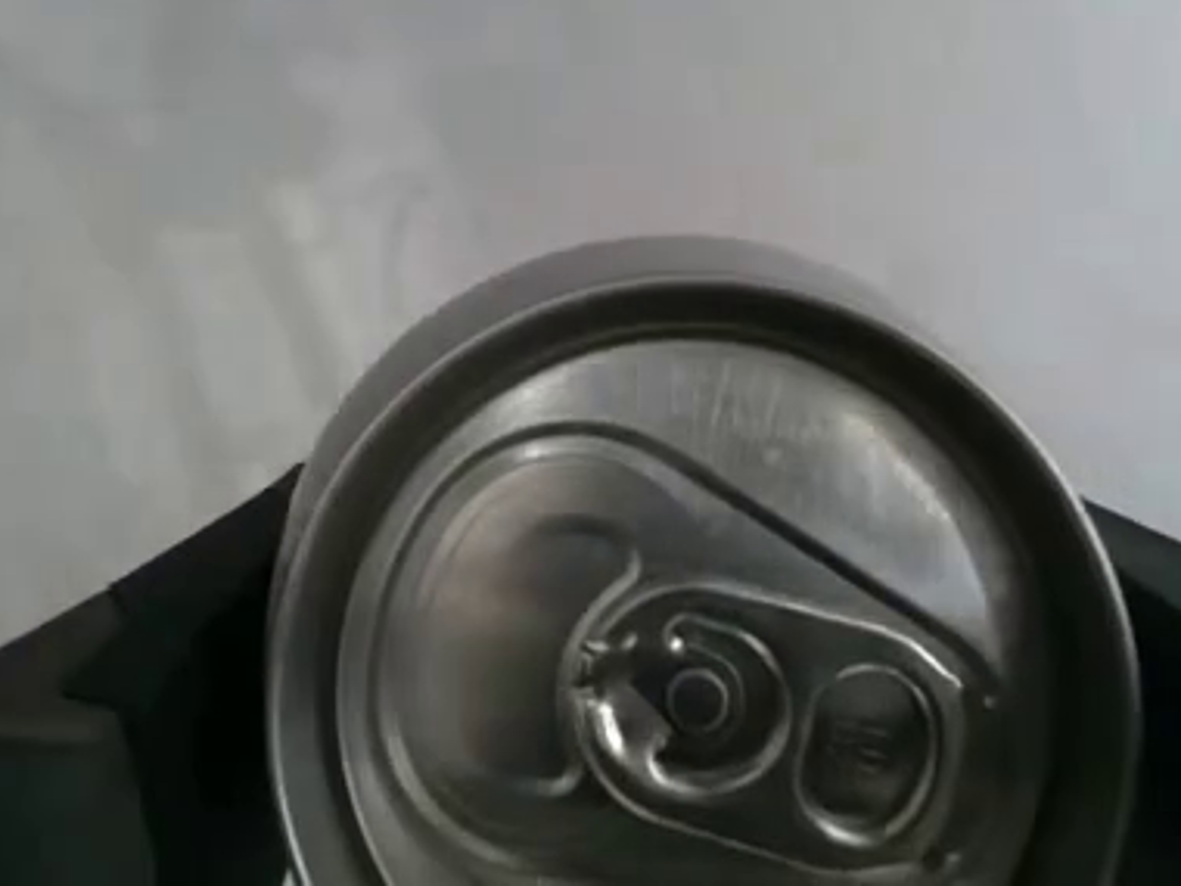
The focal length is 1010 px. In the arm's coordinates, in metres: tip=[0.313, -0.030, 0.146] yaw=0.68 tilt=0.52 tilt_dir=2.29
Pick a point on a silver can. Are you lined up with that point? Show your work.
Silver can: pixel (700, 638)
Going straight down, the gripper lands at: (655, 497)
Gap right in the picture ≈ 0.001 m
Gap up in the picture ≈ -0.010 m
Picture right, in the arm's axes = (cos(yaw), sin(yaw)) = (cos(0.68), sin(0.68)) = (0.778, 0.629)
Picture up, in the arm's axes = (-sin(yaw), cos(yaw)) = (-0.629, 0.778)
Move = gap right × picture right + gap up × picture up = 0.001 × (0.778, 0.629) + (-0.010) × (-0.629, 0.778) = (0.007, -0.007) m
New position = tip + move = (0.313, -0.030) + (0.007, -0.007) = (0.320, -0.037) m
Length of the move = √(0.007² + (-0.007)²) = 0.010 m
Lined up (within 0.02 m)? 0.010 < 0.02, so yes
